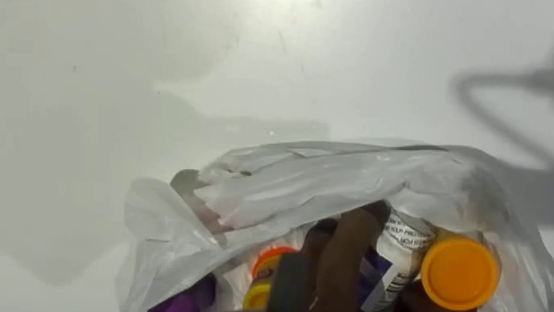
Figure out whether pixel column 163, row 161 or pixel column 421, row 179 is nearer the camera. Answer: Pixel column 421, row 179
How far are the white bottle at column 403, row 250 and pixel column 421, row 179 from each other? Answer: Approximately 6.0 centimetres
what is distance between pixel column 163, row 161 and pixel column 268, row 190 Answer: Approximately 12.1 centimetres
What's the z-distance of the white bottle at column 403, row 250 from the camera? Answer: Approximately 39.3 centimetres
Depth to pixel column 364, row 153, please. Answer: Approximately 37.3 centimetres
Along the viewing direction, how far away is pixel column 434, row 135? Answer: Approximately 41.3 centimetres
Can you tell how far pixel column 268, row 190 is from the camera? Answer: Approximately 38.0 centimetres
